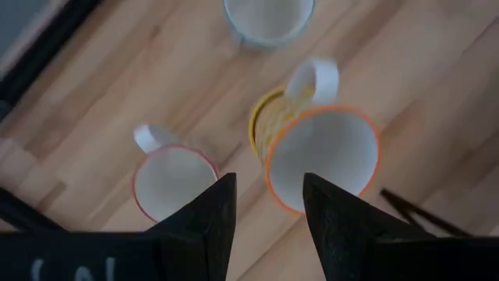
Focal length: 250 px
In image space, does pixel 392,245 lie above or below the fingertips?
below
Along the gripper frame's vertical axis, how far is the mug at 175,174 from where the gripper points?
6.3 centimetres down
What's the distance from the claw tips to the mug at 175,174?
17.5 centimetres
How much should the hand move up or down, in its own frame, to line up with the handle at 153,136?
2.4 centimetres down
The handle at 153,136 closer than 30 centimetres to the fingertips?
yes
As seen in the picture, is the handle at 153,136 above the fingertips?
yes
